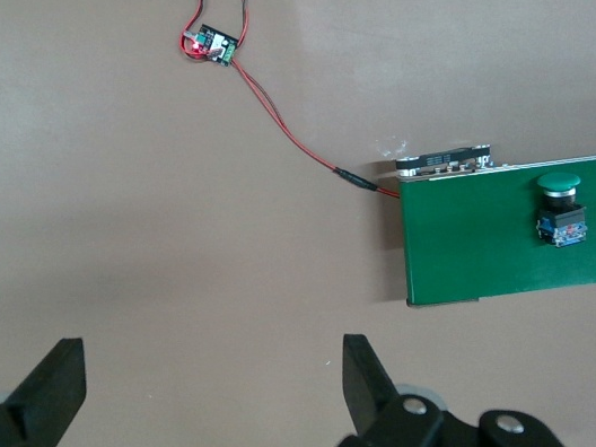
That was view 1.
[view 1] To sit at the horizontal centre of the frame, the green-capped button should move left.
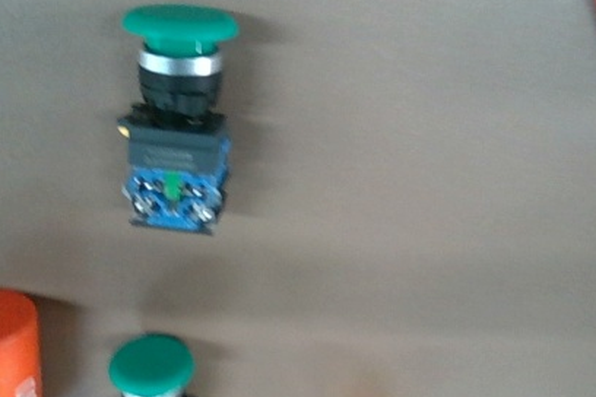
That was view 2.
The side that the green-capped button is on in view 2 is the left.
